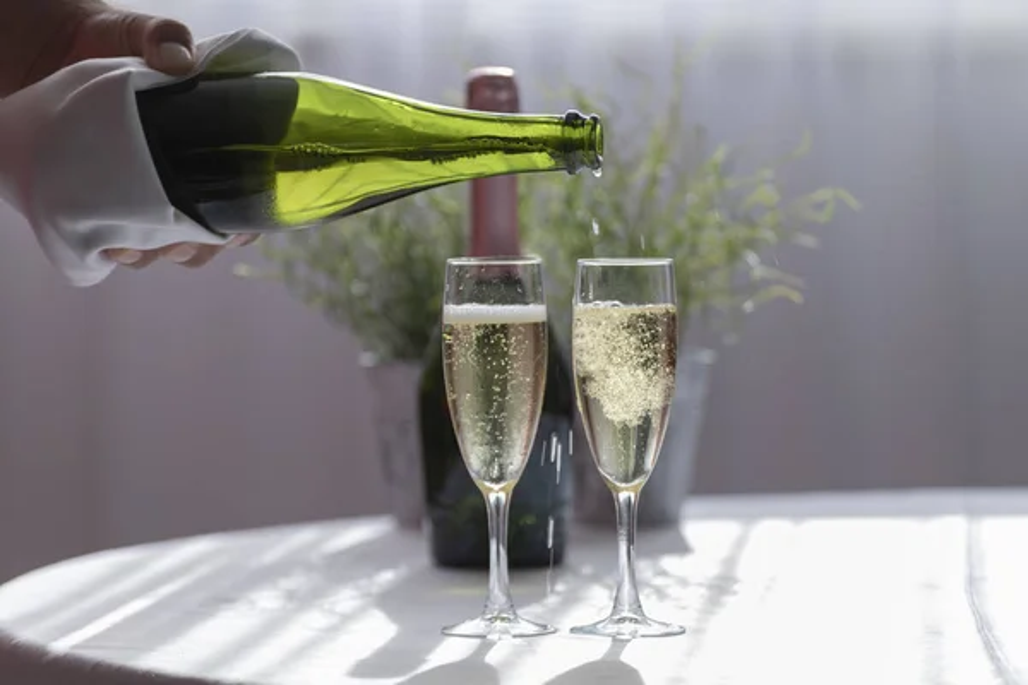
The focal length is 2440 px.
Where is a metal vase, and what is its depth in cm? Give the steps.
Pixel: (669, 459)
Edge pixels: (603, 524), (715, 353)
Apparent size = sqrt((715 - 603)**2 + (524 - 353)**2) = 204 px
Physical size ~ 13.7 cm
Depth = focal length * physical size / apparent size = 2440 * 13.7 / 204 = 163.9 cm
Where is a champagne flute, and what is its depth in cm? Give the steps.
Pixel: (494, 401)
Edge pixels: (494, 261), (497, 637)
Apparent size = sqrt((497 - 494)**2 + (637 - 261)**2) = 376 px
Physical size ~ 20.1 cm
Depth = focal length * physical size / apparent size = 2440 * 20.1 / 376 = 130.4 cm
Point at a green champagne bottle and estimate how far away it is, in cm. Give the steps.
Pixel: (334, 146)
Edge pixels: (149, 149), (602, 146)
Apparent size = sqrt((602 - 149)**2 + (149 - 146)**2) = 453 px
Physical size ~ 25.9 cm
Depth = focal length * physical size / apparent size = 2440 * 25.9 / 453 = 139.5 cm
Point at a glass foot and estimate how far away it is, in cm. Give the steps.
Pixel: (499, 627)
Edge pixels: (442, 629), (554, 627)
Apparent size = sqrt((554 - 442)**2 + (629 - 627)**2) = 112 px
Physical size ~ 5.7 cm
Depth = focal length * physical size / apparent size = 2440 * 5.7 / 112 = 124.2 cm
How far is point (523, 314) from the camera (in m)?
1.300
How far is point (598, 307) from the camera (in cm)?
128.3
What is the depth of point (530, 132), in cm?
131.9
